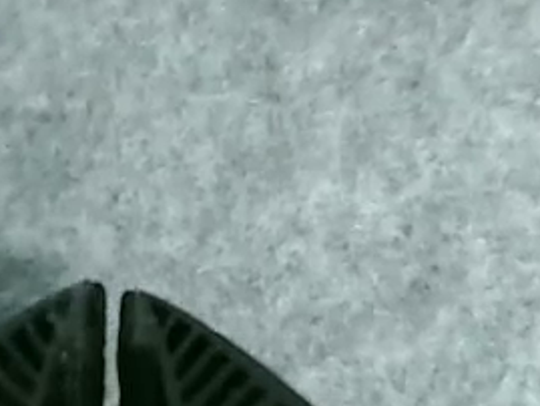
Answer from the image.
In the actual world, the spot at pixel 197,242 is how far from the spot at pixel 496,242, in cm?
5.1 cm

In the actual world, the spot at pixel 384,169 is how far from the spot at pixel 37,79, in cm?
6.1 cm

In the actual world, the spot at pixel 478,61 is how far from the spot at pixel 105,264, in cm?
7.6 cm

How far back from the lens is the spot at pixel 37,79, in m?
0.149 m

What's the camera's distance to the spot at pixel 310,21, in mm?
161 mm

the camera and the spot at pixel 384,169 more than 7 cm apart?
yes

